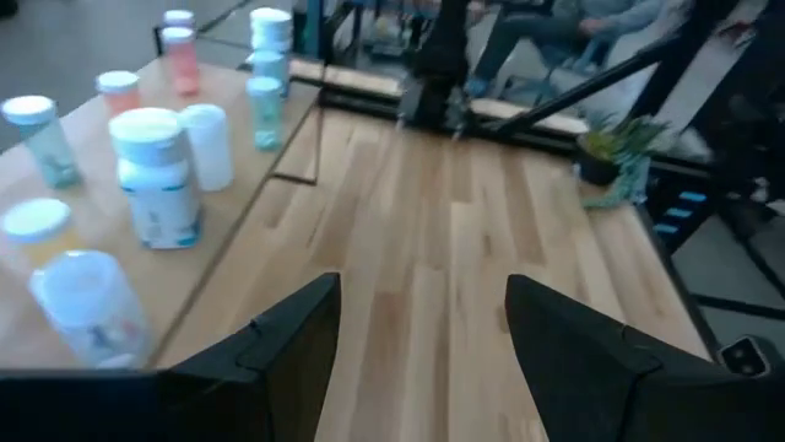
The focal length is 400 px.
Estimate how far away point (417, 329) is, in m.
0.424
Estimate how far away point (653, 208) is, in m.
0.783
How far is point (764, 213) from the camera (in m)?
2.239
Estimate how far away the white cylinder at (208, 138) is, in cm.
30.3
